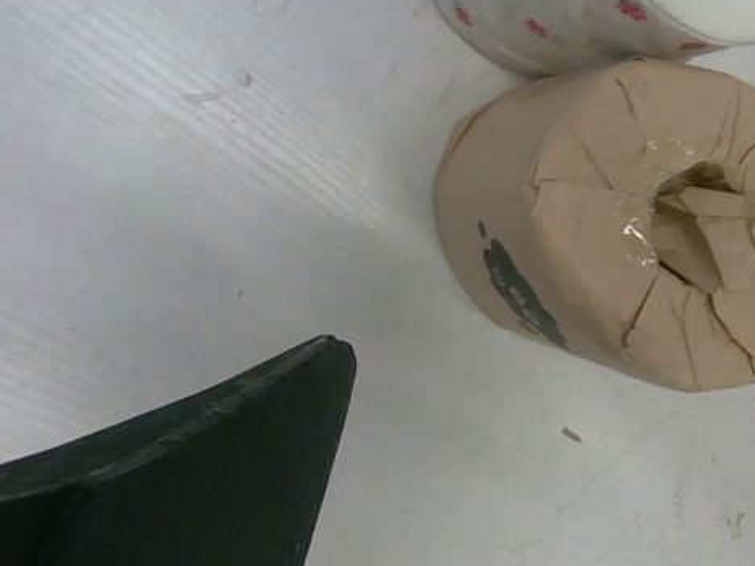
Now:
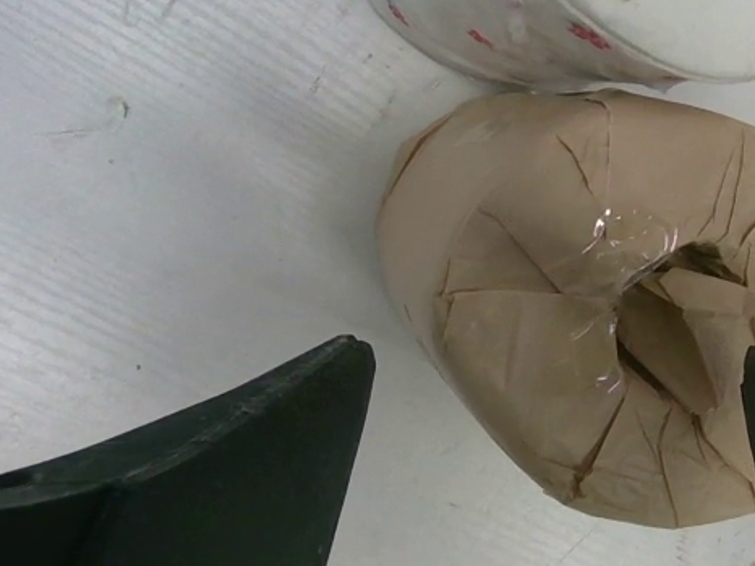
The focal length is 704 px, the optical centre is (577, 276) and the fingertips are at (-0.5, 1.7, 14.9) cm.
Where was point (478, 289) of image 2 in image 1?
[557, 180]
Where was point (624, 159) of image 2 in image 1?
[658, 95]
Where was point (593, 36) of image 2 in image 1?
[635, 9]
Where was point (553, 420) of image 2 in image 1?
[607, 285]
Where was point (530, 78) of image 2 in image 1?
[563, 66]
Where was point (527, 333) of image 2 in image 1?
[589, 217]
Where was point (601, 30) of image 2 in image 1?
[645, 0]
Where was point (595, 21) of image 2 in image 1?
out of view
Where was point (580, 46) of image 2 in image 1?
[623, 20]
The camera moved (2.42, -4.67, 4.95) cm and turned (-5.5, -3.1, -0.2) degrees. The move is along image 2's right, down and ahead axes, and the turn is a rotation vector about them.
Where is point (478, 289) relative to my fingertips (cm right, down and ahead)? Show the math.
Match in image 1: (557, 180)
Lens distortion: small
Corrected for the turn = (557, 180) rotated by (5.5, 3.1, 0.2) degrees = (596, 110)
Shift in y = 110 - 289 = -179 px
Pixels from centre = 110 - 276 = -166 px
Depth = (focal length · move down - pixels from centre · move ahead) / shift = (704 · (-4.67) - (-166) · 4.95) / (-179) = (-3287.68 - (-821.7)) / (-179) = -2465.98 / (-179) = 13.8 cm
Right of the camera = (x - centre x) · depth / focal length = (478 - 577) · 13.8 / 704 = -1.9 cm
Down from the camera = (y - centre y) · depth / focal length = (289 - 276) · 13.8 / 704 = 0.3 cm
Offset = (right, down, depth) - fingertips = (-1.9, 0.3, 13.8) - (-0.5, 1.7, 14.9) = (-1.4, -1.4, -1.1) cm
Would the fingertips close on that exact spot? maybe
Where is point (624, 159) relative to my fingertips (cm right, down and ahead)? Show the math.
Match in image 1: (658, 95)
Lens distortion: small
Corrected for the turn = (658, 95) rotated by (5.5, 3.1, 0.2) degrees = (701, 19)
Shift in y = 19 - 159 = -140 px
Pixels from centre = 19 - 276 = -257 px
Depth = (focal length · move down - pixels from centre · move ahead) / shift = (704 · (-4.67) - (-257) · 4.95) / (-140) = (-3287.68 - (-1272.15)) / (-140) = -2015.53 / (-140) = 14.4 cm
Right of the camera = (x - centre x) · depth / focal length = (624 - 577) · 14.4 / 704 = 1.0 cm
Down from the camera = (y - centre y) · depth / focal length = (159 - 276) · 14.4 / 704 = -2.4 cm
Offset = (right, down, depth) - fingertips = (1.0, -2.4, 14.4) - (-0.5, 1.7, 14.9) = (1.5, -4.1, -0.5) cm
Would the fingertips close on that exact spot? no
